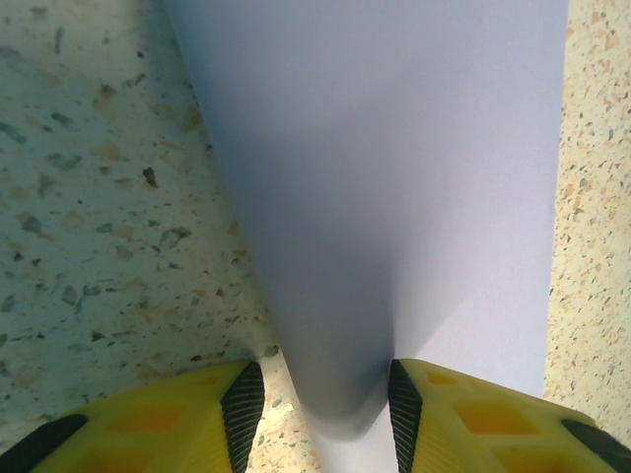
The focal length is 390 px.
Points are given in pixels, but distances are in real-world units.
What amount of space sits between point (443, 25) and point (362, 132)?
1.10 inches

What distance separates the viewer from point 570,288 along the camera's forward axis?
0.440 ft

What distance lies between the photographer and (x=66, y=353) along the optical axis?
0.236 feet

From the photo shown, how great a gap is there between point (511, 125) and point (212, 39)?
0.244ft

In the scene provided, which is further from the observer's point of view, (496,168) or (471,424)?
(496,168)

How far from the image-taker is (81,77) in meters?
0.06

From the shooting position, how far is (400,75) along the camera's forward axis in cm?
7.9

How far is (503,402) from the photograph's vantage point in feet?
0.22

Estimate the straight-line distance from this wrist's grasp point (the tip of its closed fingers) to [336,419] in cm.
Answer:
2.0

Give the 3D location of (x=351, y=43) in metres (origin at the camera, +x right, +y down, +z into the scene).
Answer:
(0.007, -0.036, 0.072)

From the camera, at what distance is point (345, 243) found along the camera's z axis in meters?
0.09

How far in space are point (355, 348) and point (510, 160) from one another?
63mm

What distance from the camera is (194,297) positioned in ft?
0.26

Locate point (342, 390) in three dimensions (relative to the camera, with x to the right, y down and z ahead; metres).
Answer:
(0.007, 0.041, 0.101)

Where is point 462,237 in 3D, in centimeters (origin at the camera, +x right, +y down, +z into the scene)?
(3.9, 0.1, 10.1)

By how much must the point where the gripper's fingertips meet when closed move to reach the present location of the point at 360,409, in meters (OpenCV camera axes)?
(0.011, 0.014, 0.013)

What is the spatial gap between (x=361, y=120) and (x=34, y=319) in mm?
72

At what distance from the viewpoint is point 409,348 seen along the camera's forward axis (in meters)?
0.11

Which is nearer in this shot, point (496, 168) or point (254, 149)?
point (254, 149)

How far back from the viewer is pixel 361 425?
0.356ft

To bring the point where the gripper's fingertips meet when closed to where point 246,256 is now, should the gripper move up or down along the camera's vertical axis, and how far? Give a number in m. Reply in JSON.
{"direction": "up", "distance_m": 0.030}

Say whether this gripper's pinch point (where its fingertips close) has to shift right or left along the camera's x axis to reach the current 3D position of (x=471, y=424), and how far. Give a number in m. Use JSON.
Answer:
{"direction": "right", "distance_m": 0.028}
